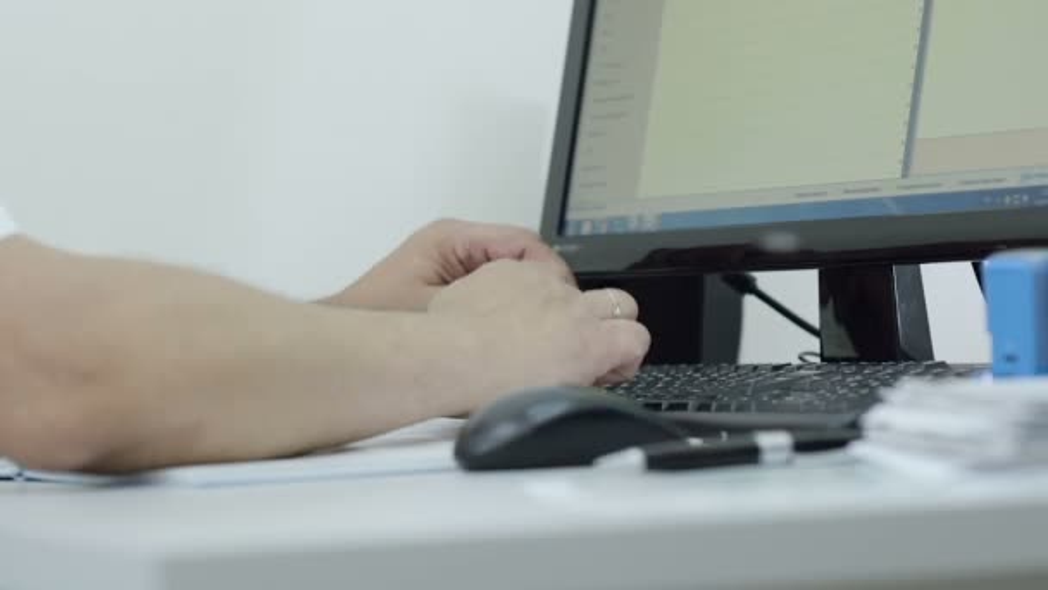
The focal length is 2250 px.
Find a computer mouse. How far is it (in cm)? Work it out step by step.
Location: (555, 430)
Edge pixels: (455, 440), (679, 426)
Span in pixels = √((679 - 455)² + (440 - 426)²) = 224 px
True span ≈ 12.1 cm
Depth = focal length × true span / span in pixels = 2250 × 12.1 / 224 = 121.5 cm
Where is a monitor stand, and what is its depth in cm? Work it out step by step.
Location: (874, 314)
Edge pixels: (819, 301), (929, 328)
Span in pixels = √((929 - 819)² + (328 - 301)²) = 113 px
True span ≈ 8.7 cm
Depth = focal length × true span / span in pixels = 2250 × 8.7 / 113 = 173.2 cm
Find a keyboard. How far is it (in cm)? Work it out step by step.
Location: (776, 387)
Edge pixels: (614, 394), (983, 370)
Span in pixels = √((983 - 614)² + (394 - 370)²) = 370 px
True span ≈ 23.8 cm
Depth = focal length × true span / span in pixels = 2250 × 23.8 / 370 = 144.7 cm
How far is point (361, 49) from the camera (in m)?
2.131
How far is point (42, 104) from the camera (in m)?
1.969
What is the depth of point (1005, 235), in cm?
153.1
